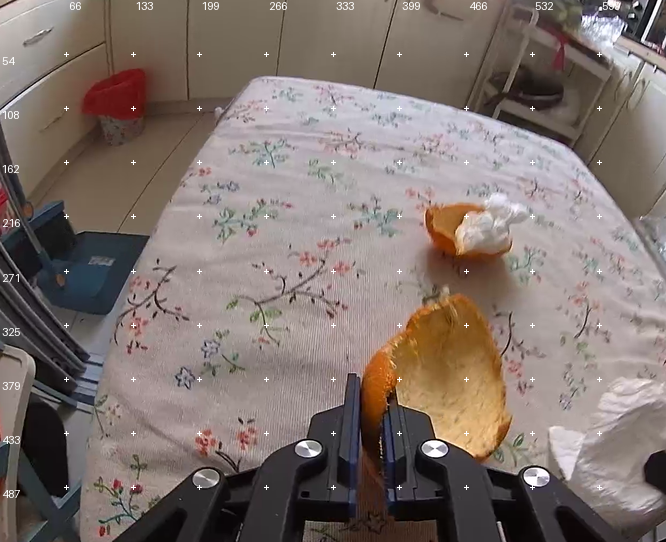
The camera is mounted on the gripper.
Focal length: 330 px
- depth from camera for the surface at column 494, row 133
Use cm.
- Roughly 37.3 centimeters.
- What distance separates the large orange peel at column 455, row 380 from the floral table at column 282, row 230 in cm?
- Roughly 13.2 centimeters.
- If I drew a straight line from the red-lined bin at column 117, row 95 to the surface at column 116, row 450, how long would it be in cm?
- Roughly 125.3 centimeters.
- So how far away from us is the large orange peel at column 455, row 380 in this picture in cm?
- Roughly 12.5 centimeters.
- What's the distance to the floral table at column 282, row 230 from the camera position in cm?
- Roughly 20.1 centimeters.
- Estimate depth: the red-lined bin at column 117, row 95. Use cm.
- Roughly 87.3 centimeters.
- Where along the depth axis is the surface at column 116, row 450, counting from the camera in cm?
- Roughly 10.2 centimeters.
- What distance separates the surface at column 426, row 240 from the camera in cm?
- Roughly 21.4 centimeters.
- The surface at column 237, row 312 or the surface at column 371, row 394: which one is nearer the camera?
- The surface at column 371, row 394.
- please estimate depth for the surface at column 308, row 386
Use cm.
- Roughly 13.8 centimeters.
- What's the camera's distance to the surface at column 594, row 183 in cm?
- Roughly 34.8 centimeters.
